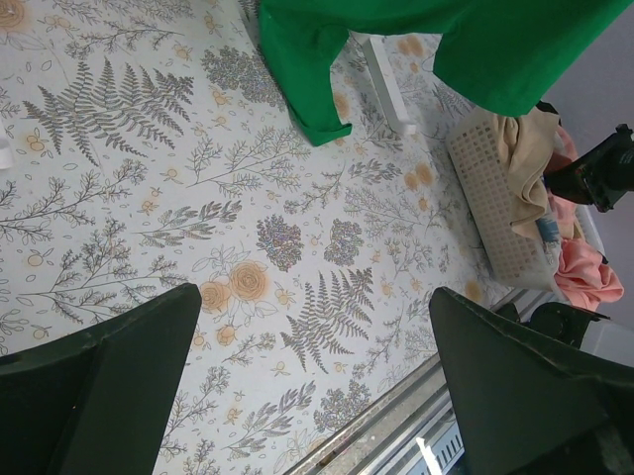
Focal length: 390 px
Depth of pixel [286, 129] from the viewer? Maybe 18.3 inches.
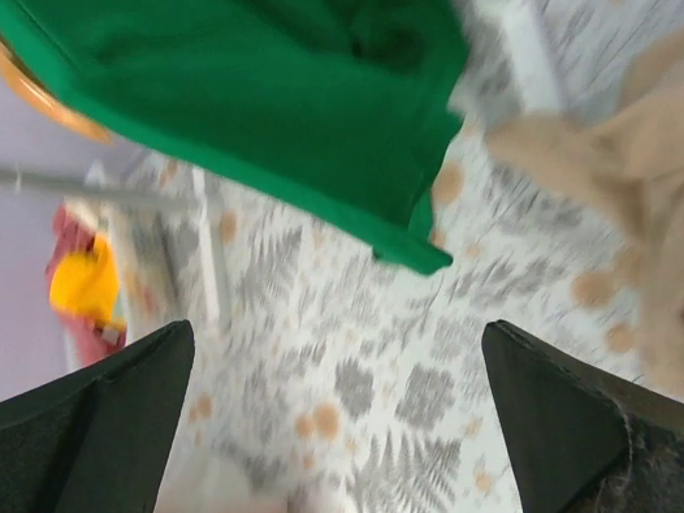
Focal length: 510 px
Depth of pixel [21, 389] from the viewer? Maybe 33.6 inches.
